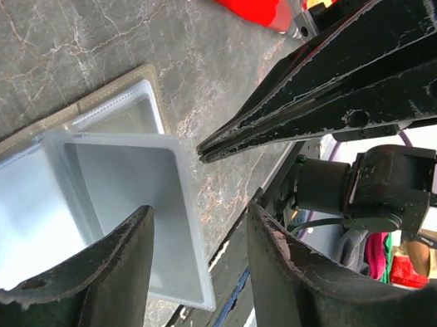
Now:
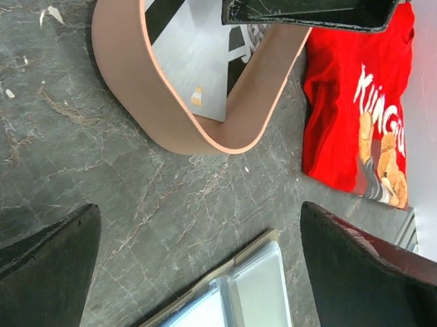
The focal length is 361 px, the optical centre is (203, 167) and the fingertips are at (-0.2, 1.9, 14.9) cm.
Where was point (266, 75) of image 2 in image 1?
out of view
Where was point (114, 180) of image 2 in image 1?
out of view
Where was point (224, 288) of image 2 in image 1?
[60, 145]
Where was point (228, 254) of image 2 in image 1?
[70, 98]
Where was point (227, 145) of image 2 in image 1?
out of view
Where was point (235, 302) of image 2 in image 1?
[76, 167]
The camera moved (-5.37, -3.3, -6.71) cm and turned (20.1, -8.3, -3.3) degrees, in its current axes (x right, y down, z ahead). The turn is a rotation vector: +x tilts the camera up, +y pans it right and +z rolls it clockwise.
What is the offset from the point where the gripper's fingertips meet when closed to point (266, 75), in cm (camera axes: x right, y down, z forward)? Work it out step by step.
Match in image 1: out of view, so can't triangulate
Depth by eye ≈ 23.7 cm
Right of the camera = (x - centre x) * depth / focal length = (266 - 203) * 23.7 / 361 = 4.1 cm
Down from the camera = (y - centre y) * depth / focal length = (75 - 167) * 23.7 / 361 = -6.0 cm
From the fingertips = (right, down, depth) - fingertips = (4.1, -6.0, 23.7) - (-0.2, 1.9, 14.9) = (4.3, -7.9, 8.8) cm
Between the fingers? no
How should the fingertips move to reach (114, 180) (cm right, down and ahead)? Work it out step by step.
Match in image 1: out of view, so can't triangulate
Depth by eye ≈ 17.6 cm
Right of the camera = (x - centre x) * depth / focal length = (114 - 203) * 17.6 / 361 = -4.3 cm
Down from the camera = (y - centre y) * depth / focal length = (180 - 167) * 17.6 / 361 = 0.6 cm
From the fingertips = (right, down, depth) - fingertips = (-4.3, 0.6, 17.6) - (-0.2, 1.9, 14.9) = (-4.1, -1.3, 2.7) cm
Between the fingers? no
